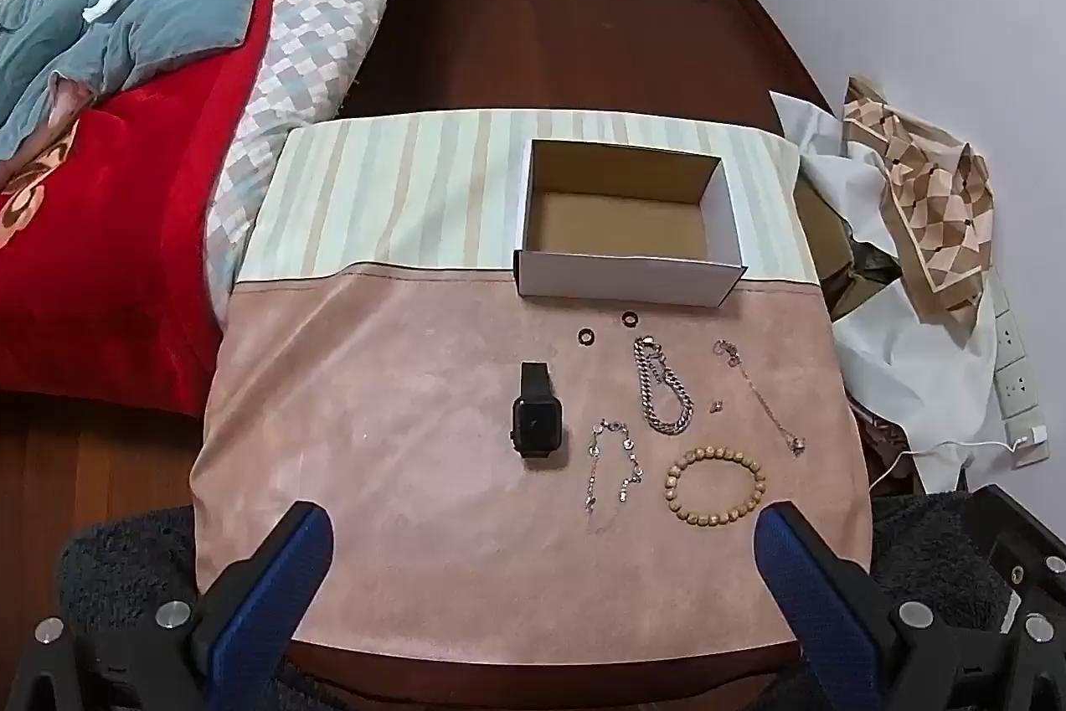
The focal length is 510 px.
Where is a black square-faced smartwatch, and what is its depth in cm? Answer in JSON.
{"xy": [535, 410], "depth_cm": 35.0}
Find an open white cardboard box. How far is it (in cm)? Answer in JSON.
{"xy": [629, 230], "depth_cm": 46.7}
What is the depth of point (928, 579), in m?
0.29
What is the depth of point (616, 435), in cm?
39.7
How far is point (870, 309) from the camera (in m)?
0.78
